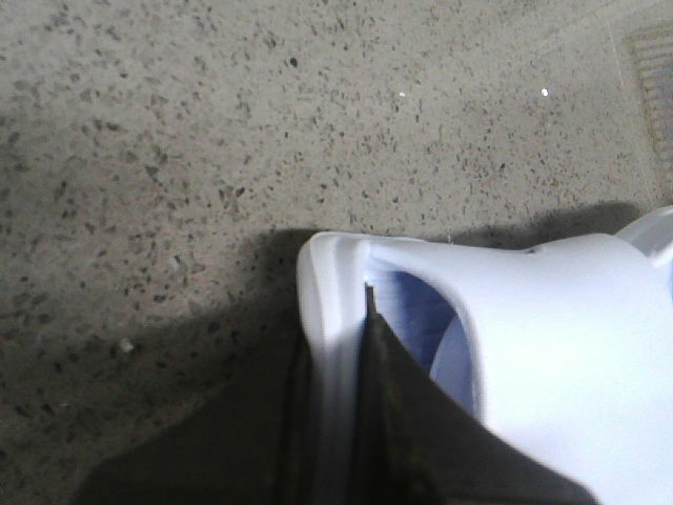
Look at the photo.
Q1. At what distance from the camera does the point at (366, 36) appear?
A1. Roughly 18.1 cm from the viewpoint.

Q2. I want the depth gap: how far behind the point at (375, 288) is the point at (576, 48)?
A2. 14.6 cm behind.

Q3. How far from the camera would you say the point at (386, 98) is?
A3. About 18.1 cm.

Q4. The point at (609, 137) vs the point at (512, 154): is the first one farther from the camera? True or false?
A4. true

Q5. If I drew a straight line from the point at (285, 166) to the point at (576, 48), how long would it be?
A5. About 22.8 cm apart.

